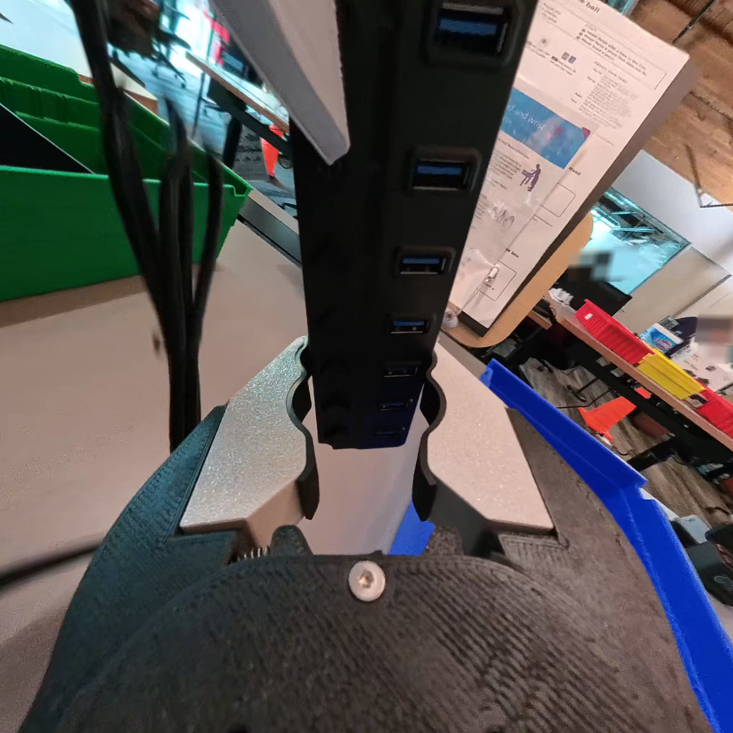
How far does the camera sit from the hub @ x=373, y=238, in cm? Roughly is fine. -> 8cm.
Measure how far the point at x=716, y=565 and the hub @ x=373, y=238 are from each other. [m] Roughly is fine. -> 0.70m.
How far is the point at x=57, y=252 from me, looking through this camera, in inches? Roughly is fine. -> 9in.
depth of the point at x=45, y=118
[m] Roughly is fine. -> 0.32m.
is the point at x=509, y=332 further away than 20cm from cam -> Yes.
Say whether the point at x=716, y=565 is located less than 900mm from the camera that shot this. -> Yes.
